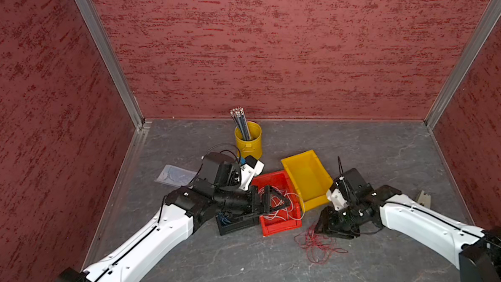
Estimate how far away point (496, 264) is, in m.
0.50
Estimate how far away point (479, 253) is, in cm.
44.7
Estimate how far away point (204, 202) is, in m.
0.58
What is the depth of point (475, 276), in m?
0.44
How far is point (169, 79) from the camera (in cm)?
111.5
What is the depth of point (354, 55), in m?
1.04
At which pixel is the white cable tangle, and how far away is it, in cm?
(289, 252), 89.5 cm
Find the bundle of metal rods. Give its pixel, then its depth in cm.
(238, 113), 101.1 cm
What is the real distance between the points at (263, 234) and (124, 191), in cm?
51.3
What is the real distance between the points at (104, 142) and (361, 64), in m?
0.92
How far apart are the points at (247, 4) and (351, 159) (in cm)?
62.6
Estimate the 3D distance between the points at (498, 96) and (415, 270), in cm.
57.1
